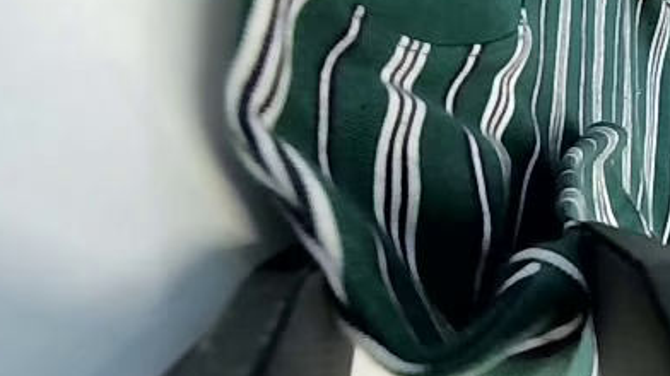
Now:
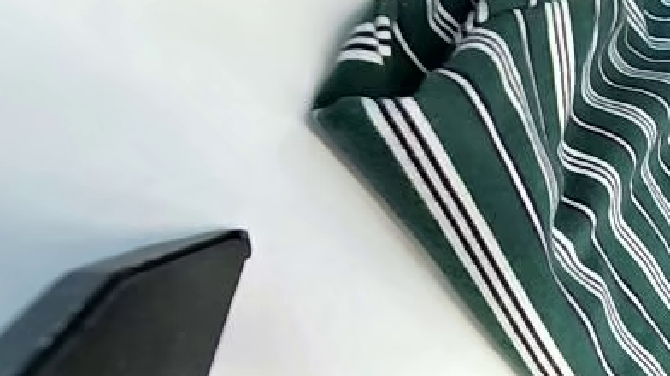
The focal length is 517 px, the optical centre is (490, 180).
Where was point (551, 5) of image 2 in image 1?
moved
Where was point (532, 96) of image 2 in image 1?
moved
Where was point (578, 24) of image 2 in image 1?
moved
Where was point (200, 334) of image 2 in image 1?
on the gripper
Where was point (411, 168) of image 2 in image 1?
moved
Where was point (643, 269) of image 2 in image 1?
hidden
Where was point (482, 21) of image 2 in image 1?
moved
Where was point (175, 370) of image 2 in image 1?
on the gripper
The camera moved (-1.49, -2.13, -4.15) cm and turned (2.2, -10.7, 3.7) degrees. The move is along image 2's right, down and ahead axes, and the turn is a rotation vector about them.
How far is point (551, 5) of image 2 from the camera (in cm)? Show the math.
Match in image 1: it moved, so can't triangulate
Depth by eye ≈ 17.7 cm
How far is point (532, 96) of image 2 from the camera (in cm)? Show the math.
Match in image 1: it moved, so can't triangulate
Depth by eye ≈ 15.8 cm
